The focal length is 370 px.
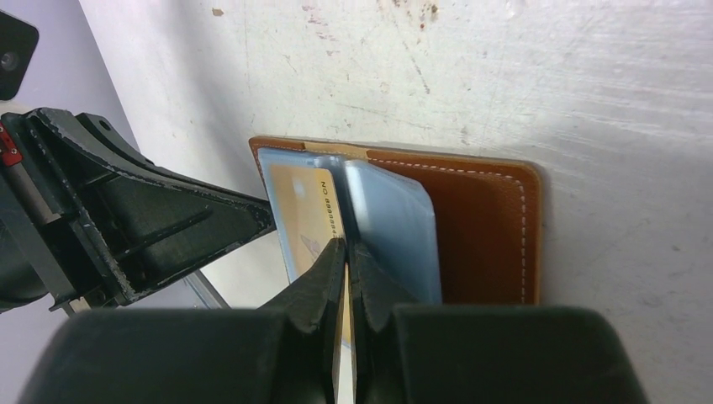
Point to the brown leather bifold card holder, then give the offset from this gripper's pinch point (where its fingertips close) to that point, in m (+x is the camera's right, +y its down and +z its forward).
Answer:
(483, 236), offset (0.040, -0.008, -0.045)

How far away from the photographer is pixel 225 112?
0.222 meters

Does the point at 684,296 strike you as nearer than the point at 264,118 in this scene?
Yes

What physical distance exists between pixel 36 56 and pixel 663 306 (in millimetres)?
648

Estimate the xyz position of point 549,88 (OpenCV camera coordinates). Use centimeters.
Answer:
(4.2, -2.4, 7.8)

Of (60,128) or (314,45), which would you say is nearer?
(314,45)

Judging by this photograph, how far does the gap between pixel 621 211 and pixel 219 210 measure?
176 millimetres

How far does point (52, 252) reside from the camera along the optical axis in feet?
0.532

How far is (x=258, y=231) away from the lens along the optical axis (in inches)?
7.95

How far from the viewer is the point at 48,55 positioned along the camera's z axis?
1.545 ft

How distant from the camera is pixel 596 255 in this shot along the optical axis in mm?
84

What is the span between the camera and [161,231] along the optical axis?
0.621 ft

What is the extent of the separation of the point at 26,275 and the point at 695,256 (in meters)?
0.251

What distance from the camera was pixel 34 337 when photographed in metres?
0.564

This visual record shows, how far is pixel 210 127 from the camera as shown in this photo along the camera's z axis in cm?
25.4

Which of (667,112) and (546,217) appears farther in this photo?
(546,217)

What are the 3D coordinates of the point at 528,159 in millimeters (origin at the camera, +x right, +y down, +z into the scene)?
(42, -10, 88)

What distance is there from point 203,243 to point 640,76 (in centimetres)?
19.2
